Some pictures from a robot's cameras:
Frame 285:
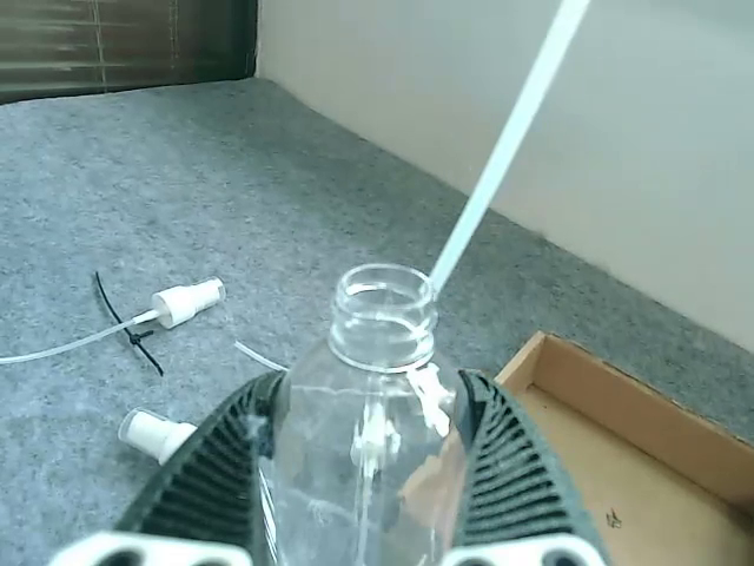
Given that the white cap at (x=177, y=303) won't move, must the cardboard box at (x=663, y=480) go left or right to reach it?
left
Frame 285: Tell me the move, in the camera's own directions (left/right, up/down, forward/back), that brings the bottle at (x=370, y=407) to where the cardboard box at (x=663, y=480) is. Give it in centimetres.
right by 15.8 / down by 8.7 / forward by 19.8
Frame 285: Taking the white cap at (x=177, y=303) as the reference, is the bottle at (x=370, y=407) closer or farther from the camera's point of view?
closer
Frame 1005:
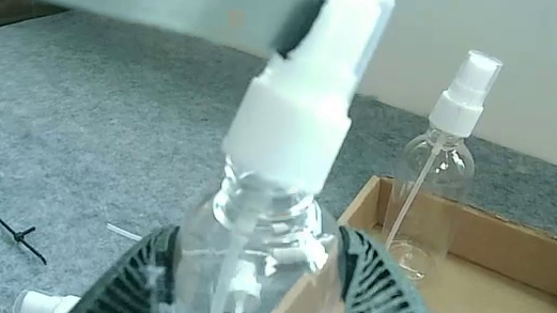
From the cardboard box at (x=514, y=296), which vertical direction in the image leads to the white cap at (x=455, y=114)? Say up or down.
up
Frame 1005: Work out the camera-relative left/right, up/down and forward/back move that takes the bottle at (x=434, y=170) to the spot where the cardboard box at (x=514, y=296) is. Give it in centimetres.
right by 6.1 / down by 8.1 / forward by 3.4
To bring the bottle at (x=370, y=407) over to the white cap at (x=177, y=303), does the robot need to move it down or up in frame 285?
up
